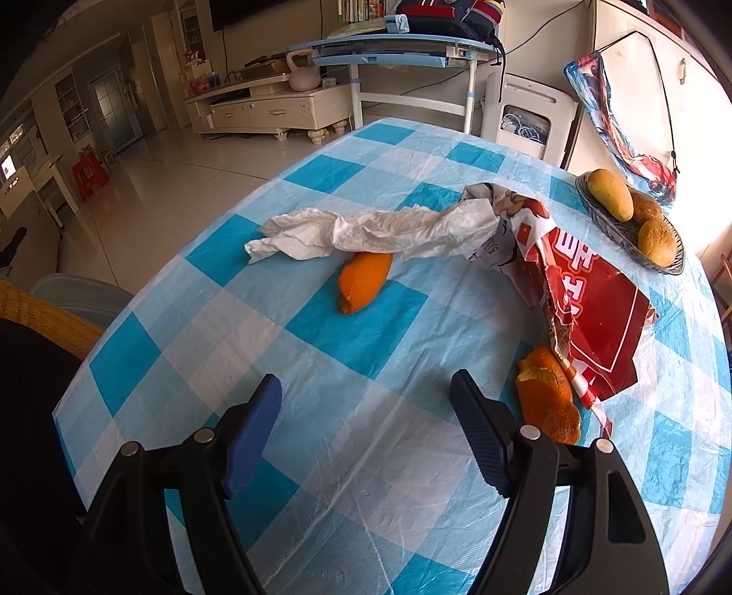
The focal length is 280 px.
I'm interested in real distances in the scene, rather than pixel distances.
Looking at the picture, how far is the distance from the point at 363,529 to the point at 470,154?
12.65 inches

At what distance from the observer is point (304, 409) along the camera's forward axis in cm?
11.6

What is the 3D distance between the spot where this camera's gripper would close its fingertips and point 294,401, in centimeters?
3.5

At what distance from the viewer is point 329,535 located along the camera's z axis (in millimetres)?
84

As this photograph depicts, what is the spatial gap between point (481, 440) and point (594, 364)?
83mm

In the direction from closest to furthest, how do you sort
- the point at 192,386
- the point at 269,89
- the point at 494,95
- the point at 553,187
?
the point at 192,386 < the point at 553,187 < the point at 494,95 < the point at 269,89

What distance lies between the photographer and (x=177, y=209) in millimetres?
1086

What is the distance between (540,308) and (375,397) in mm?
104

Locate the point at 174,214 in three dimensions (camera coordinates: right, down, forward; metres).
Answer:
(-0.911, -0.441, 1.063)

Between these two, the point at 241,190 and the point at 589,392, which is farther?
the point at 241,190

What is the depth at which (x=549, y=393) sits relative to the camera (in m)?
0.093

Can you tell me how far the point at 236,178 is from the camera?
3.874 ft

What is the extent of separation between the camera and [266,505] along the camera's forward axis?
0.091 m

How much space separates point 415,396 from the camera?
0.118 m

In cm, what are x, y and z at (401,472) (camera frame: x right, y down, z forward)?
(1.5, 6.6, 9.9)

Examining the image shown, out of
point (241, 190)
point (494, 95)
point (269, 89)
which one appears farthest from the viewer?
point (269, 89)

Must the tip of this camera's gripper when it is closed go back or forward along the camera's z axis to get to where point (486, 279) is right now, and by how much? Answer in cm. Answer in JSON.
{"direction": "forward", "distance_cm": 2.6}

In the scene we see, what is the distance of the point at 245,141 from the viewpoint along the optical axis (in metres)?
1.527

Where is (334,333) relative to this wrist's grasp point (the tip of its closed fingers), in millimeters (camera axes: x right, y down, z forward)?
(-17, -23, 10)

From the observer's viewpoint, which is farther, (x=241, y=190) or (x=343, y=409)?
(x=241, y=190)

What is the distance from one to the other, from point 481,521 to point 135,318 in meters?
0.232

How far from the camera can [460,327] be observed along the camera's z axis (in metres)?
0.137

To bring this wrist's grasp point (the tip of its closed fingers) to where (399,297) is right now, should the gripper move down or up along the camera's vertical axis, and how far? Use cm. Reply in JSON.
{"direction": "up", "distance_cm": 4.2}

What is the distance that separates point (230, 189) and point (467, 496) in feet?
4.506

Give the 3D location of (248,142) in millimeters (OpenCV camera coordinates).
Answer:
(-769, -1084, 1504)

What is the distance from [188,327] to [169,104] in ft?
14.131

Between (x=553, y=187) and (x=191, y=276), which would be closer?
(x=191, y=276)
